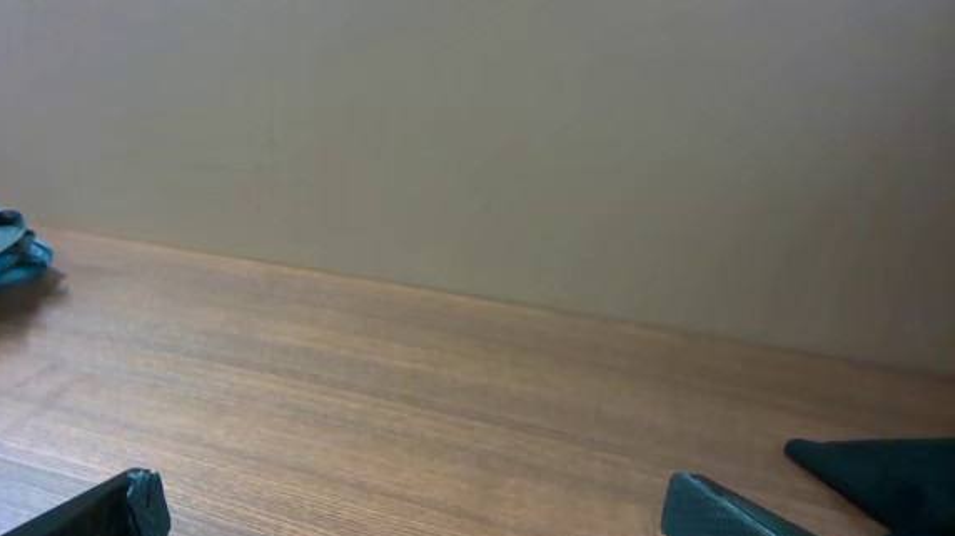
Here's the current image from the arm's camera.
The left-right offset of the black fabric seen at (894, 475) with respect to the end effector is 12.7in to the right.
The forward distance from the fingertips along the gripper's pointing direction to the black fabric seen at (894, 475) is 8.4in.
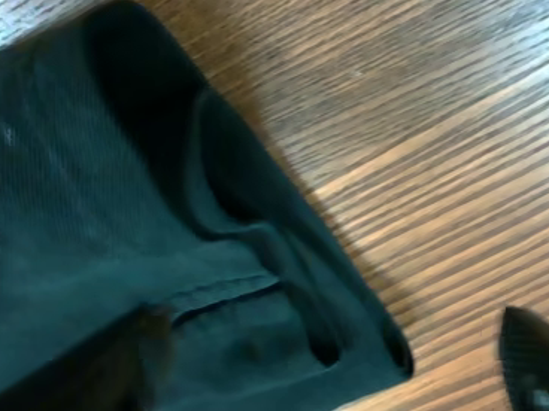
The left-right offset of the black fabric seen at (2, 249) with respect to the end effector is 4.0in to the left.
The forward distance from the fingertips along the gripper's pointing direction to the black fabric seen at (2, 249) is 1.9in.
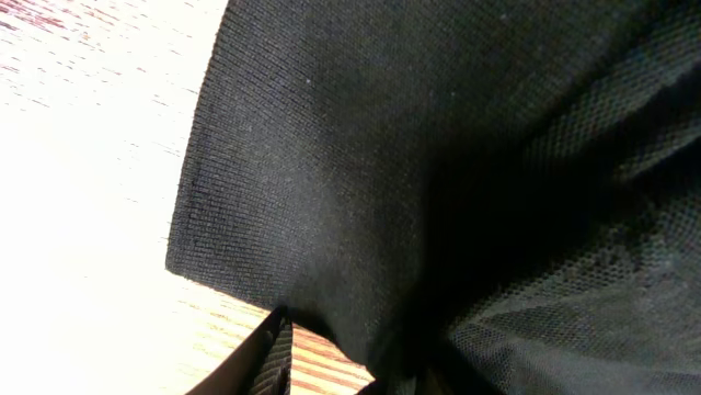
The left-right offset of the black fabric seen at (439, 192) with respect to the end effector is 0.9in to the right.
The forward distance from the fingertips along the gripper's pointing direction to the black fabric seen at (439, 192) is 0.3in.
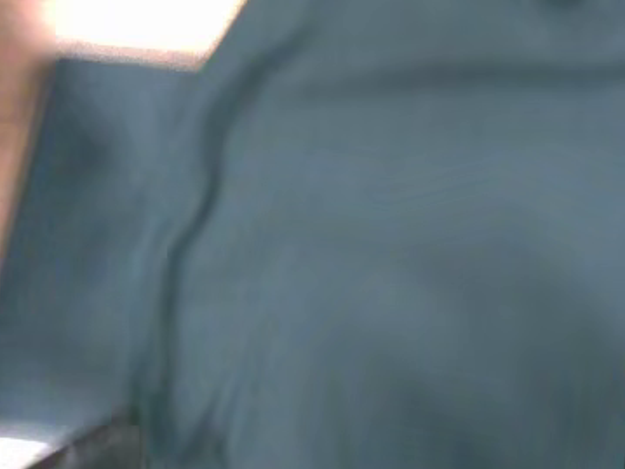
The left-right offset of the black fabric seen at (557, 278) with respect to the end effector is 3.6in to the right.
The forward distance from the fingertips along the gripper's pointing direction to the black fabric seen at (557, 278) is 7.9in.
